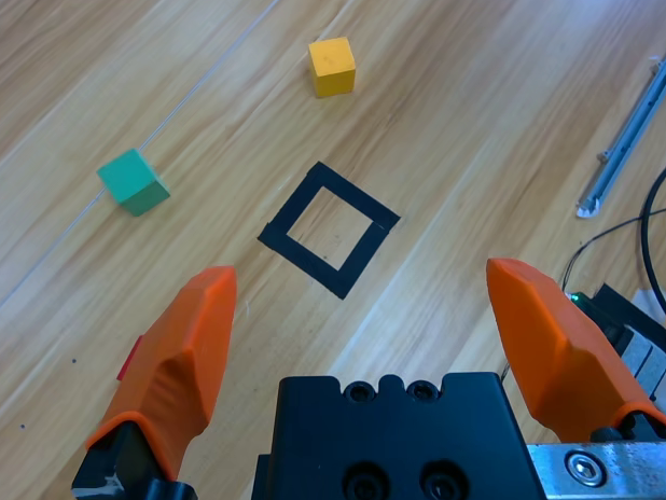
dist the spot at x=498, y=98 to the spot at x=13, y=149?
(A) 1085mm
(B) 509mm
(B)
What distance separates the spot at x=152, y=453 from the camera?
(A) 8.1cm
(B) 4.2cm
(A)
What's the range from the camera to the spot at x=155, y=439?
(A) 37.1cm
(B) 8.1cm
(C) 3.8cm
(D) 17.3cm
(B)
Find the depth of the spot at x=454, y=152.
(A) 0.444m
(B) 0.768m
(A)
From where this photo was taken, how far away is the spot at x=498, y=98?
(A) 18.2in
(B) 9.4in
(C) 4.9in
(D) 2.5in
(A)
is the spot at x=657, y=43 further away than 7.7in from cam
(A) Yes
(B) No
(A)
